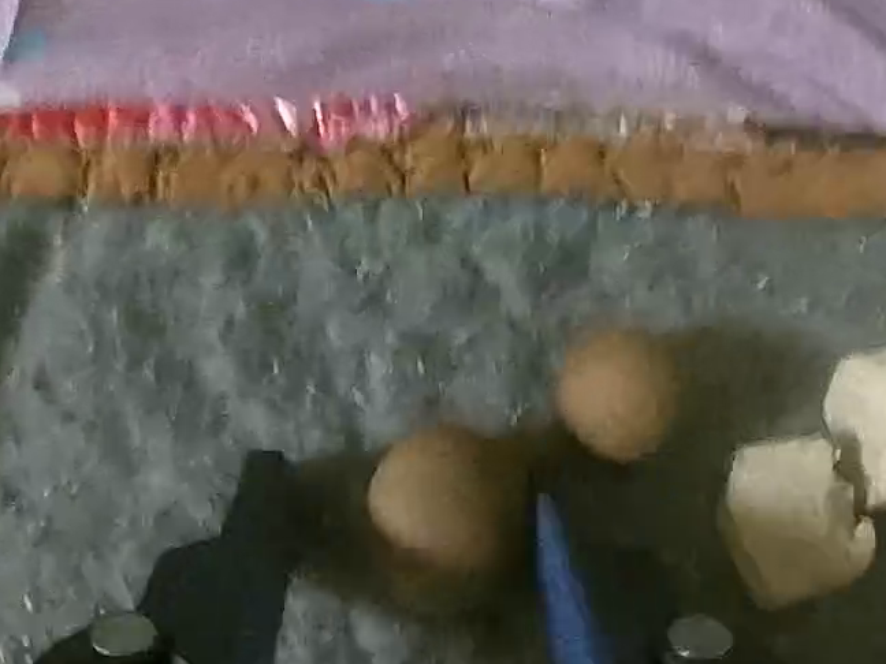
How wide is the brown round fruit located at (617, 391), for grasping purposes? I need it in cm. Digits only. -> 1.8
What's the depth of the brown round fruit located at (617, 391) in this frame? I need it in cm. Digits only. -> 11.9
